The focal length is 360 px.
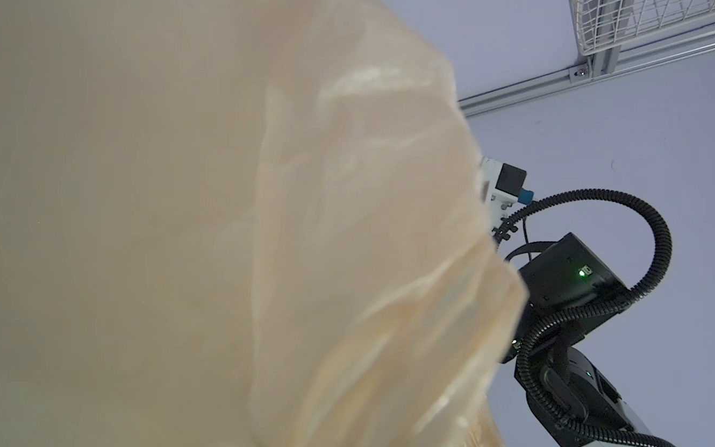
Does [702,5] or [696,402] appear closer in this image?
[702,5]

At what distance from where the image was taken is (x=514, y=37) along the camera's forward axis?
0.62m

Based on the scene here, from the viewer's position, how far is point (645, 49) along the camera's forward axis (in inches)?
27.05

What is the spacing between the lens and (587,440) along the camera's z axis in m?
0.35

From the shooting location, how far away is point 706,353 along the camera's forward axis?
0.65 meters

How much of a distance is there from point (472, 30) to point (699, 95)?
38.0 cm

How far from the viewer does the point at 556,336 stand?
363mm

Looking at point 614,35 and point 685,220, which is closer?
point 614,35

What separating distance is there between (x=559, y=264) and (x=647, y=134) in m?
0.48

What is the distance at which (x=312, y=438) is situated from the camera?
0.10 metres

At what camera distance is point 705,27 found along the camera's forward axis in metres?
0.66

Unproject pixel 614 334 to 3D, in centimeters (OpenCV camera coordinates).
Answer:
(42.1, 17.4, 69.7)

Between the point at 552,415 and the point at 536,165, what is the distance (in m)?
0.52

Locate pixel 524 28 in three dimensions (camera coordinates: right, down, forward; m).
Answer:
(0.244, -0.275, 0.599)

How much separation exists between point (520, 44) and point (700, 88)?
0.29 metres

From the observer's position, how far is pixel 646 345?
681mm
